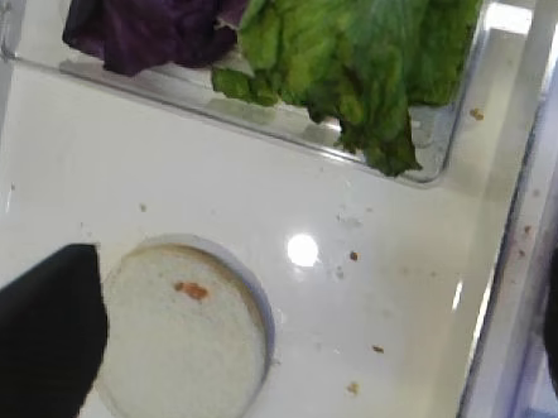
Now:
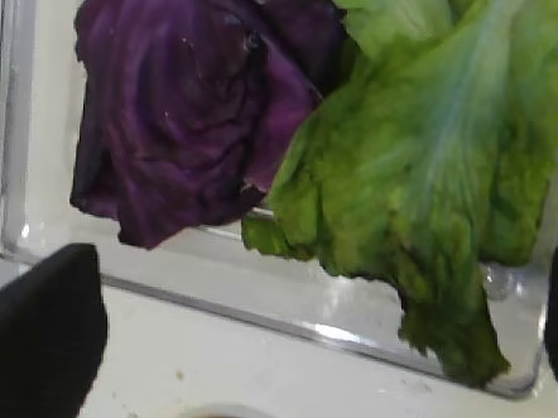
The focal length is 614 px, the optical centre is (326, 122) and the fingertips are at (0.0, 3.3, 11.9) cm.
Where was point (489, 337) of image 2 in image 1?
[408, 148]
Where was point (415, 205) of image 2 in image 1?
[359, 30]
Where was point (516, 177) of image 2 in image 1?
[444, 29]
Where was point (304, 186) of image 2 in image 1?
[269, 20]
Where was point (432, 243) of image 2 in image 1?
[370, 67]
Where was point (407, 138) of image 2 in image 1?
out of view
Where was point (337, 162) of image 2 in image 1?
out of view
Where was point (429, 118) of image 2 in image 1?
out of view
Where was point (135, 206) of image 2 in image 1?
[120, 42]
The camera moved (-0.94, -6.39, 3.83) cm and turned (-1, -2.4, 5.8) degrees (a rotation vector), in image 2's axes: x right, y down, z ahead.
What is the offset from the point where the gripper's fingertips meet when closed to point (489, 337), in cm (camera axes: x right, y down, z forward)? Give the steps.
Match in image 1: (408, 148)
Lens distortion: small
With the camera's turn undone = (408, 148) rotated by (1, 2.4, -5.8) degrees = (436, 128)
Parallax in y = 128 − 337 = -209 px
Pixels from centre = 128 − 122 = 6 px
Depth = (focal length × move down − pixels from centre × move ahead) / parallax = (614 × (-6.39) − 6 × 3.83) / (-209) = (-3923.46 − 22.98) / (-209) = -3946.44 / (-209) = 18.9 cm
Right of the camera = (x − centre x) × depth / focal length = (489 − 326) × 18.9 / 614 = 5.0 cm
Down from the camera = (y − centre y) × depth / focal length = (337 − 122) × 18.9 / 614 = 6.6 cm
Offset = (right, down, depth) − fingertips = (5.0, 6.6, 18.9) − (0.0, 3.3, 11.9) = (5.0, 3.3, 7.0) cm
If I closed now, would that point be between the fingertips? no
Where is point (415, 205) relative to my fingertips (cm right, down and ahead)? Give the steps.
Match in image 1: (359, 30)
Lens distortion: small
With the camera's turn undone = (359, 30) rotated by (1, 2.4, -5.8) degrees = (375, 15)
Parallax in y = 15 − 205 = -190 px
Pixels from centre = 15 − 122 = -107 px
Depth = (focal length × move down − pixels from centre × move ahead) / parallax = (614 × (-6.39) − (-107) × 3.83) / (-190) = (-3923.46 − (-409.81)) / (-190) = -3513.65 / (-190) = 18.5 cm
Right of the camera = (x − centre x) × depth / focal length = (415 − 326) × 18.5 / 614 = 2.7 cm
Down from the camera = (y − centre y) × depth / focal length = (205 − 122) × 18.5 / 614 = 2.5 cm
Offset = (right, down, depth) − fingertips = (2.7, 2.5, 18.5) − (0.0, 3.3, 11.9) = (2.7, -0.8, 6.6) cm
If I closed now, would that point be between the fingertips? no
